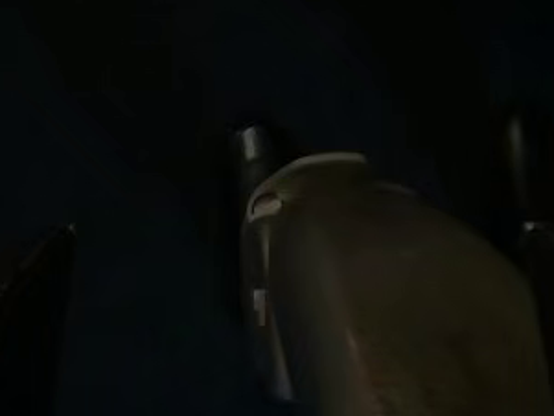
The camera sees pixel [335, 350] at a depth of 6.3 inches.
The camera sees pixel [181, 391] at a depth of 24.5 inches.
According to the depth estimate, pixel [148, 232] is 23.9 inches from the camera.
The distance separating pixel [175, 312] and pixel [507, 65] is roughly 13.4 inches.
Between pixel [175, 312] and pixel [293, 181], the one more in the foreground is pixel [293, 181].
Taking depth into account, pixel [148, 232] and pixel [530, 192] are 12.4 inches apart.
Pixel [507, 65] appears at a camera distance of 24.2 inches.
